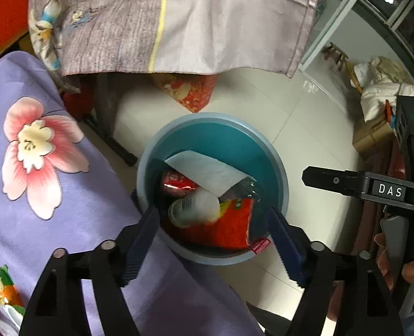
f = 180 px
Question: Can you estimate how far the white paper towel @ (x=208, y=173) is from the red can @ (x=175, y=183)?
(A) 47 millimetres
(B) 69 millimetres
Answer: B

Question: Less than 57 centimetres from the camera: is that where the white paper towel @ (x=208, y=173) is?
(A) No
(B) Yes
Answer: B

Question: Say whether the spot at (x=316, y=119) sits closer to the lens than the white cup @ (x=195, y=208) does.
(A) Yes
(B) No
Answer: B

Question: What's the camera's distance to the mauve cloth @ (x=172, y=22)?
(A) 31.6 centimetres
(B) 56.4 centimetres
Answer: A

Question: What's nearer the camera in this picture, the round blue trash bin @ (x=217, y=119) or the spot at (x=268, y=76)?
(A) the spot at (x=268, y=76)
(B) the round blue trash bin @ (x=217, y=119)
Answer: B

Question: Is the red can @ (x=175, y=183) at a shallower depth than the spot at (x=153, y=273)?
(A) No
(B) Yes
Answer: A

